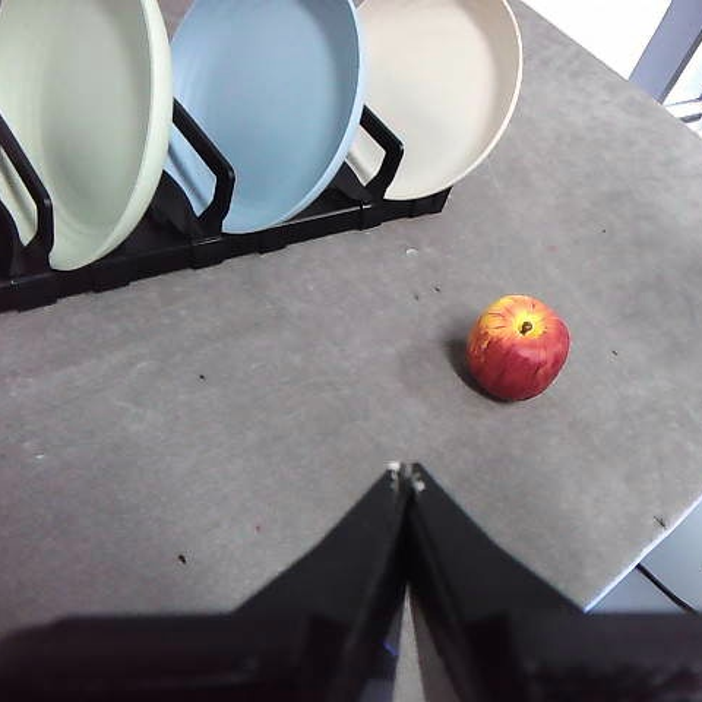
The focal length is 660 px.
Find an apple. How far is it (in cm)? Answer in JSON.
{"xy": [519, 347], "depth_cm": 45.8}
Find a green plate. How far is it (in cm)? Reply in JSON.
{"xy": [81, 120], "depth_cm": 42.8}
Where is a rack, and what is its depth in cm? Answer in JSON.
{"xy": [15, 269], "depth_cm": 41.1}
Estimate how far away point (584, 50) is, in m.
1.06
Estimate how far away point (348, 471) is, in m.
0.42
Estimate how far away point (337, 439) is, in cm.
42.9
